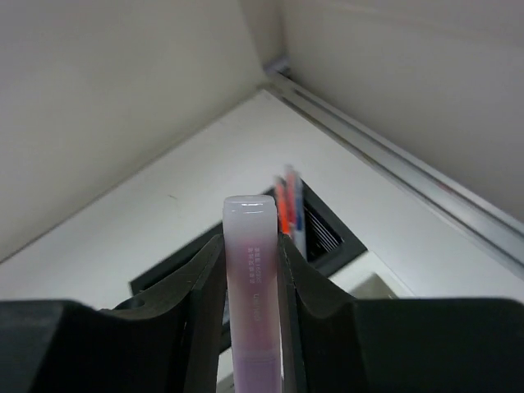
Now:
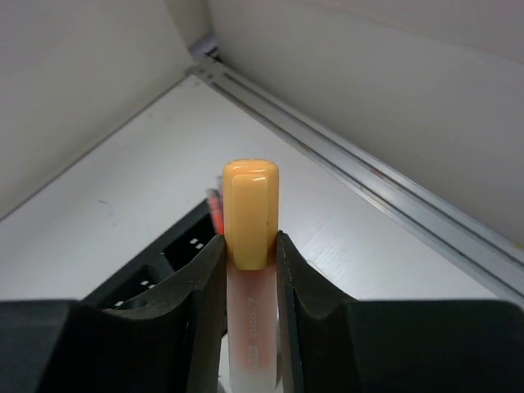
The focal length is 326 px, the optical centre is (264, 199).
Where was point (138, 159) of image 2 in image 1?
[207, 161]
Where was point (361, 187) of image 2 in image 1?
[429, 202]
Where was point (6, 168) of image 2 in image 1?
[95, 161]
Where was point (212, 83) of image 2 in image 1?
[282, 98]
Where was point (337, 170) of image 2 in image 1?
[403, 184]
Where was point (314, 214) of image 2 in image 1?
[377, 223]
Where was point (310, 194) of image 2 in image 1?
[373, 203]
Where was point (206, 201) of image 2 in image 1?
[273, 189]
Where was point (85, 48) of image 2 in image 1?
[174, 61]
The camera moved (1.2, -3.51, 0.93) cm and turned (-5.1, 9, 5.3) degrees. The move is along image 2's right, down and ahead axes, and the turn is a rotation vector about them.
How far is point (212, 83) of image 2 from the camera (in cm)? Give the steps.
Same point in image 1: (282, 98)
Lens distortion: small
With the camera's turn undone = (282, 98) rotated by (5.1, -9, -5.3) degrees = (219, 66)
Disparity in y = 66 - 83 = -17 px
Pixels from centre = 66 - 199 = -133 px
Depth = (focal length · move down - pixels from centre · move ahead) / disparity = (326 · (-3.51) - (-133) · 0.93) / (-17) = (-1144.26 - (-123.69)) / (-17) = -1020.57 / (-17) = 60.0 cm
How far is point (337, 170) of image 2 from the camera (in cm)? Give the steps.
Same point in image 1: (403, 184)
Lens distortion: small
With the camera's turn undone = (403, 184) rotated by (5.1, -9, -5.3) degrees = (344, 146)
Disparity in y = 146 - 170 = -24 px
Pixels from centre = 146 - 199 = -53 px
Depth = (focal length · move down - pixels from centre · move ahead) / disparity = (326 · (-3.51) - (-53) · 0.93) / (-24) = (-1144.26 - (-49.29)) / (-24) = -1094.97 / (-24) = 45.6 cm
